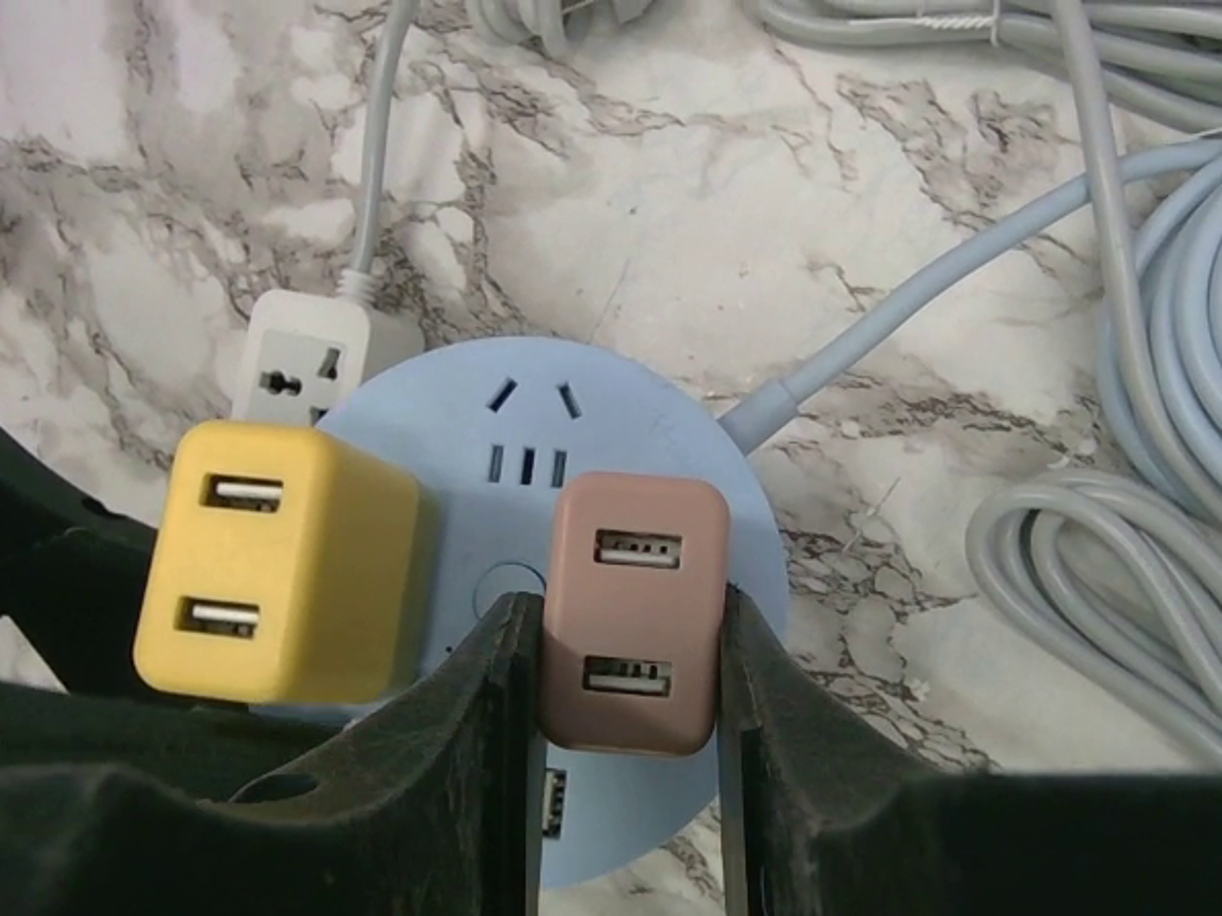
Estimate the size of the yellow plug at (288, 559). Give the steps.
True size: about 3.9 cm
Edge pixels: (271, 701), (305, 427)
Apparent size = sqrt((305 - 271)^2 + (701 - 427)^2) = 276 px
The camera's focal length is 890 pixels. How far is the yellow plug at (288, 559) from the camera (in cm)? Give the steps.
Depth = focal length * true size / apparent size = 890 * 3.9 / 276 = 12.6 cm
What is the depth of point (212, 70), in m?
0.351
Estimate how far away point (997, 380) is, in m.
0.260
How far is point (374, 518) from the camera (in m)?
0.143
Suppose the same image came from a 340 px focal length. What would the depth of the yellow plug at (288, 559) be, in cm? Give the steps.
Depth = focal length * true size / apparent size = 340 * 3.9 / 276 = 4.8 cm
